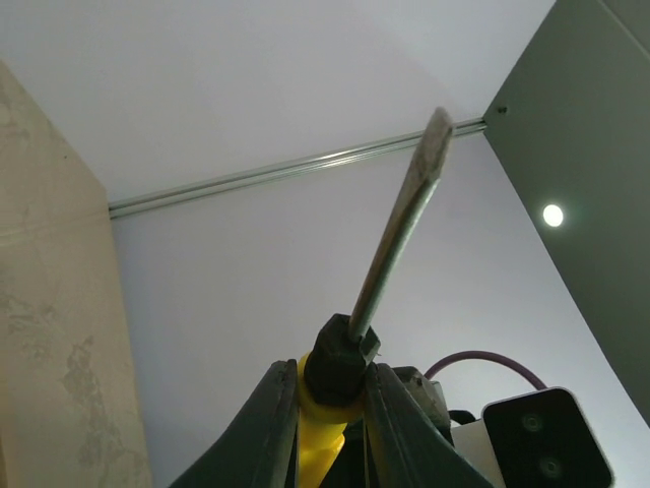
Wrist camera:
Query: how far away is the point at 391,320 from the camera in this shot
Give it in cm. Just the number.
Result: 83.3
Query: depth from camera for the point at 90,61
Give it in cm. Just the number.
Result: 56.0
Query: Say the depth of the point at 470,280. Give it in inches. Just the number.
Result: 35.1
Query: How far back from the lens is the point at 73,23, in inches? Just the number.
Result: 20.0
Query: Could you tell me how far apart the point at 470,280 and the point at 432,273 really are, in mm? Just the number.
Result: 90
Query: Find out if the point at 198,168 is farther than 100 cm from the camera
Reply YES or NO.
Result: NO.
